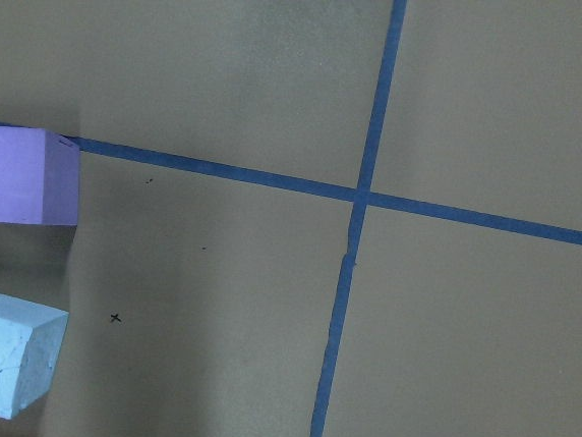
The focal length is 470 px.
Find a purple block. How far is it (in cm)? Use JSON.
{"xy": [15, 175], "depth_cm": 29.1}
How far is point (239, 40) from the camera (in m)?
0.350
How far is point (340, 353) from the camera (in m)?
0.357
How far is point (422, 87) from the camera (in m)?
0.353
